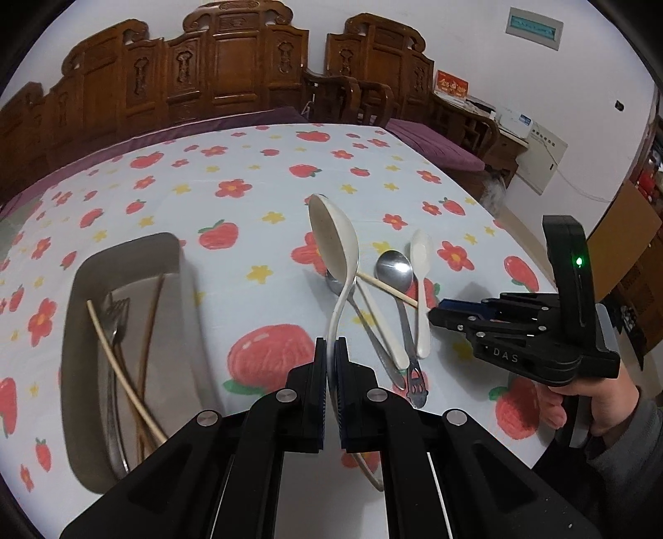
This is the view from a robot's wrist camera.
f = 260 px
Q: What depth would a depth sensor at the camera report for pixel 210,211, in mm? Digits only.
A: 302
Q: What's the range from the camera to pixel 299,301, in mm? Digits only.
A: 237
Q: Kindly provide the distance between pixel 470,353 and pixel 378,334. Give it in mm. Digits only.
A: 102
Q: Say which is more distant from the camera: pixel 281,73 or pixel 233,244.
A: pixel 281,73
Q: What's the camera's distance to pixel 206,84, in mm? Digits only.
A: 795
